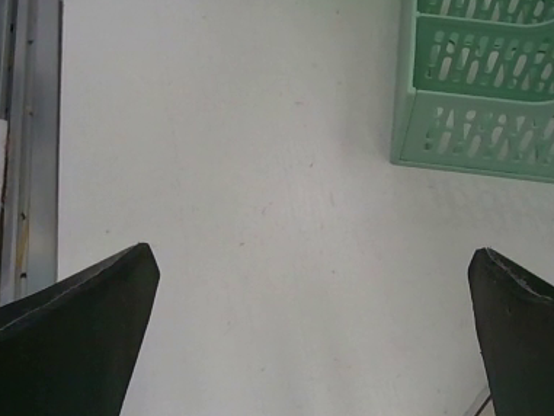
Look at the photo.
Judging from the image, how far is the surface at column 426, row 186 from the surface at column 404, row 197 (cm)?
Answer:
Around 2.1 cm.
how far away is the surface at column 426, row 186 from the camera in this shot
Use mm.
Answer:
Close to 455 mm.
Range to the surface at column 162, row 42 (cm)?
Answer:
54.7 cm from the camera.
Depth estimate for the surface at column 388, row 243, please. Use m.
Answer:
Looks like 0.431 m.
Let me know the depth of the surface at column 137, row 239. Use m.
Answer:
Around 0.442 m.
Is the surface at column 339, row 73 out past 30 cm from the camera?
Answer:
Yes.
